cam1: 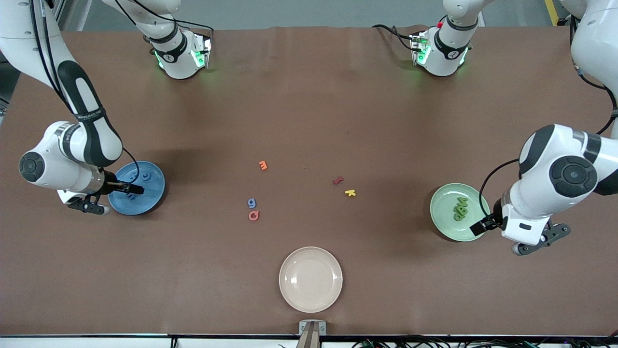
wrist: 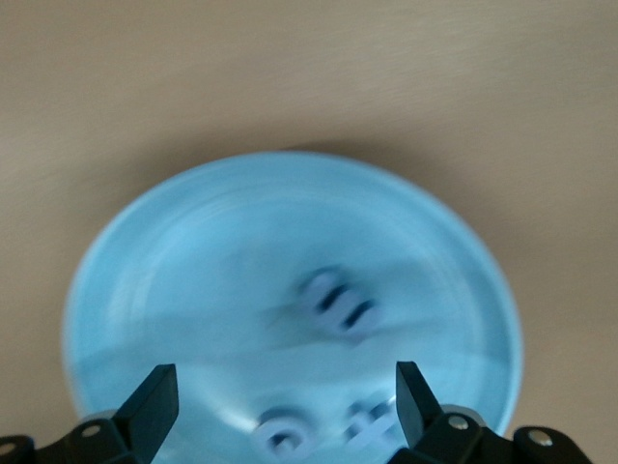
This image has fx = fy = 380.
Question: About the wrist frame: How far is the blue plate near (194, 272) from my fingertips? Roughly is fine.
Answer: 0.06 m.

